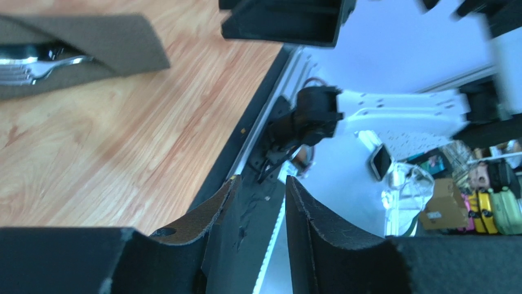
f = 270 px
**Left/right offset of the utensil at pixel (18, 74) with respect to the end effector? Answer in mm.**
Left: 256 mm

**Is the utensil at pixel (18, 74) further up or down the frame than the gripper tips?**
Up

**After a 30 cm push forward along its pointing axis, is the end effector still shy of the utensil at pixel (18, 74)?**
No

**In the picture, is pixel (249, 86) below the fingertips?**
No

